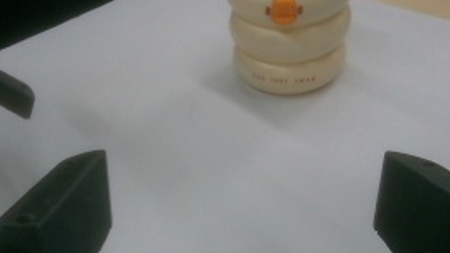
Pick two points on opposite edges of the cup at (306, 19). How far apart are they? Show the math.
Physical span ≈ 9.5 cm
Edges: (231, 19), (349, 19)
Apparent span = 349 - 231 = 118 px
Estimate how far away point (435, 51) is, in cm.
34.2
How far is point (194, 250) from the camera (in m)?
0.233
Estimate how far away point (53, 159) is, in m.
0.310
